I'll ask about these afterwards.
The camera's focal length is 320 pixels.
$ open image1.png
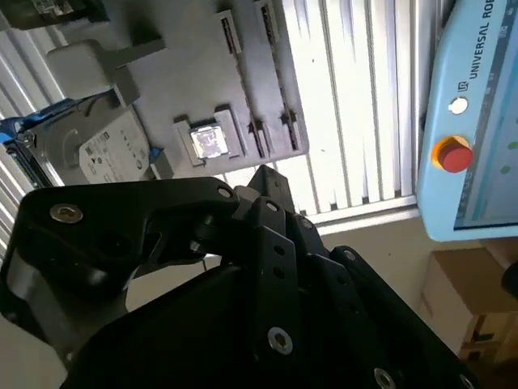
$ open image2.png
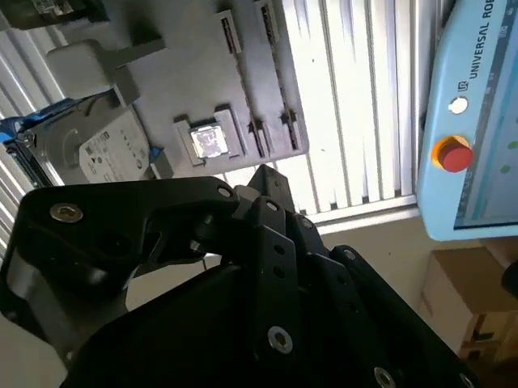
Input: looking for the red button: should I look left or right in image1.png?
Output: right
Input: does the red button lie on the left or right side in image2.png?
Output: right
